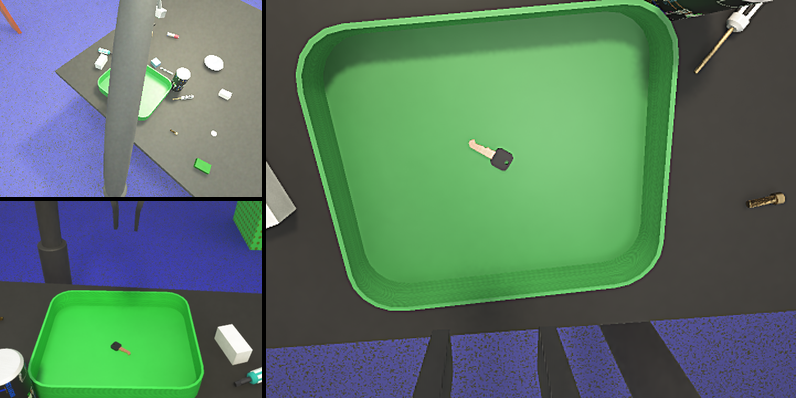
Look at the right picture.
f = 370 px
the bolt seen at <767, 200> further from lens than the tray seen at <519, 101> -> yes
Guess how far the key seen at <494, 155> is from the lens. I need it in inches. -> About 13.8 inches from the camera.
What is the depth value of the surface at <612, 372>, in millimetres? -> Roughly 1386 millimetres.
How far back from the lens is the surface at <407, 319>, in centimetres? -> Roughly 40.8 centimetres from the viewpoint.
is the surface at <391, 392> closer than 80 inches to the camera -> yes
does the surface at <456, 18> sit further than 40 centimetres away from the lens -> no
